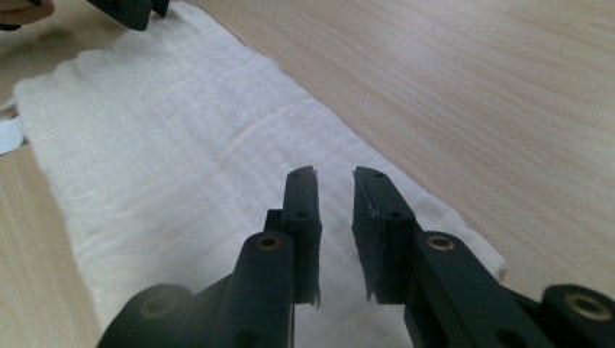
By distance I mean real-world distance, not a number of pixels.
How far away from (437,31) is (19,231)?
277mm

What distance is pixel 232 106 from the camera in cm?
19.5

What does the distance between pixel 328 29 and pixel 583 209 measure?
18.5cm

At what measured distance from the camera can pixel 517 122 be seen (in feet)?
0.537

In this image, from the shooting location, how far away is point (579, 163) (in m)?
0.147

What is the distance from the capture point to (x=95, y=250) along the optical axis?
6.11 inches

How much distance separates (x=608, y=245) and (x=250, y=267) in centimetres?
14.7

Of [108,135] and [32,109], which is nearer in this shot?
[108,135]

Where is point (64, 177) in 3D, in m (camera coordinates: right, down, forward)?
(-0.143, 0.002, 0.184)

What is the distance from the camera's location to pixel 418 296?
0.071 metres

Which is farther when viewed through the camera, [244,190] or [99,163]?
[99,163]

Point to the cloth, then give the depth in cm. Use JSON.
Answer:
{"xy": [166, 131], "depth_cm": 19.1}

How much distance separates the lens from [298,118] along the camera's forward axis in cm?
18.3

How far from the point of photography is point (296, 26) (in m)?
0.237

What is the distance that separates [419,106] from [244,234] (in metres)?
0.118

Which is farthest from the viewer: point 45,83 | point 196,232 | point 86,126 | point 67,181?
point 45,83

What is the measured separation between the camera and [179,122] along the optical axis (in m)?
0.193

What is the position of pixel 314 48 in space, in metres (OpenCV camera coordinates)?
(0.005, -0.087, 0.220)
